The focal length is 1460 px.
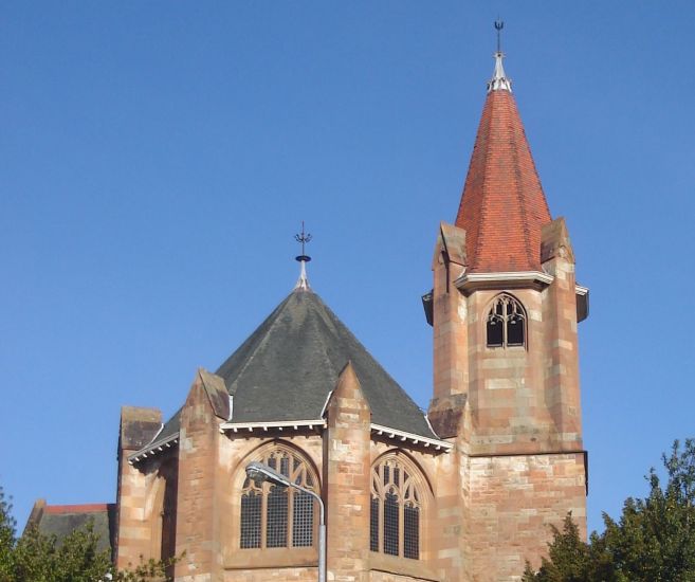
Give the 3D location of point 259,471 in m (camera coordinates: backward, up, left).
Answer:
(-27.23, -3.36, 1.64)

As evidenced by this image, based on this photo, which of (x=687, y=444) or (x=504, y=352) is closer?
(x=687, y=444)

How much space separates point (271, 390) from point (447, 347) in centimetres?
648

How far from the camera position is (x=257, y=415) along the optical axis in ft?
134

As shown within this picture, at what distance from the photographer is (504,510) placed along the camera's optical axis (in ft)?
139

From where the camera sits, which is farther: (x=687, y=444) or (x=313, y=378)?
(x=313, y=378)

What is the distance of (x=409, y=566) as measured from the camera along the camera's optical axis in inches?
1607

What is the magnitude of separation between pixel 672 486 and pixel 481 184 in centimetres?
1732

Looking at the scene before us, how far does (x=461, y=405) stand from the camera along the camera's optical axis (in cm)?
4341

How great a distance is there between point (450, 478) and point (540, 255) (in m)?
8.48

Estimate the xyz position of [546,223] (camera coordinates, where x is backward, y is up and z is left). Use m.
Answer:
(-47.97, 2.21, -6.53)

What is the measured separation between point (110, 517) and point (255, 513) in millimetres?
8748

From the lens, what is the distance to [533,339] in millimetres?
45156

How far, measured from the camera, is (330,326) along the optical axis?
45875 millimetres

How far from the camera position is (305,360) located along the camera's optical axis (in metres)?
43.4

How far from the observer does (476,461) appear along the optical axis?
43.4 m

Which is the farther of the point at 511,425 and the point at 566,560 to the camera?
the point at 511,425

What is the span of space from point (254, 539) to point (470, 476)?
23.0ft

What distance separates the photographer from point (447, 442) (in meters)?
42.6

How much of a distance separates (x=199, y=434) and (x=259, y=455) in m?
1.86

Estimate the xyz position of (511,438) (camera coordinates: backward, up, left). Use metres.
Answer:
(-43.62, -4.41, -4.90)
